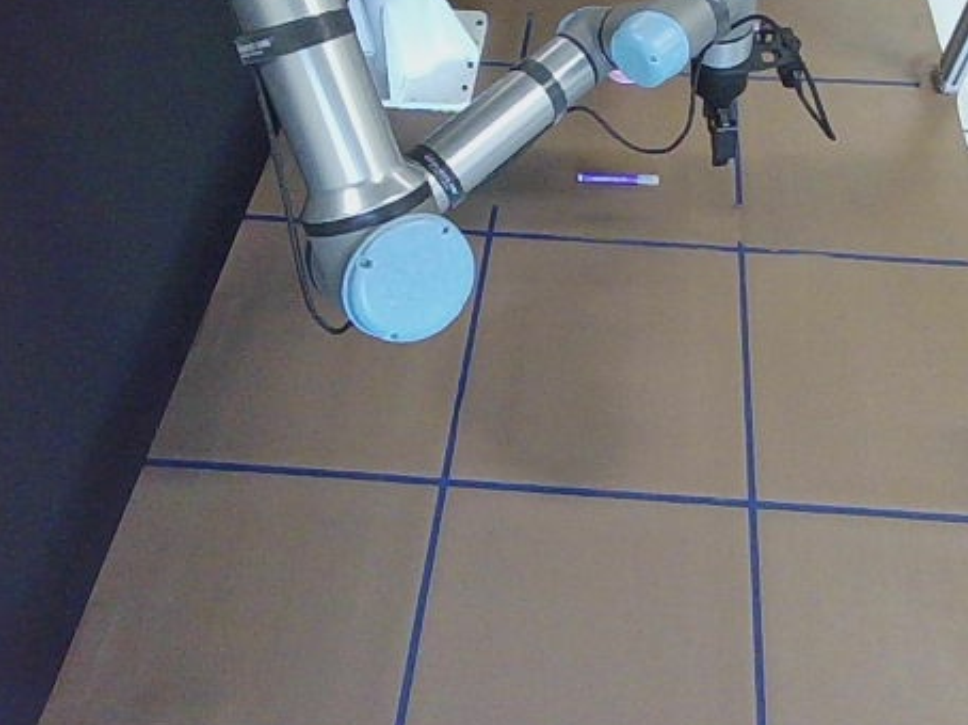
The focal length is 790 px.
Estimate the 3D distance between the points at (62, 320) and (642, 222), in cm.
80.7
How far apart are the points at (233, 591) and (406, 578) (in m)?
0.206
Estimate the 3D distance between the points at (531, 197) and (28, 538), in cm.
81.4
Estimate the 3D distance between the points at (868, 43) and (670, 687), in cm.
119.0
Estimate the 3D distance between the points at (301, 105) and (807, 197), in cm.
89.0
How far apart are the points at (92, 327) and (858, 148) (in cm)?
120.2
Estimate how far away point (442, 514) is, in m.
0.999
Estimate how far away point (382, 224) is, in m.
0.656
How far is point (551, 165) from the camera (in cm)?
134.5
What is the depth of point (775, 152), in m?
1.356
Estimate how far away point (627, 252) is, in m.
1.232
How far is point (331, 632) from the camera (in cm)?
91.9
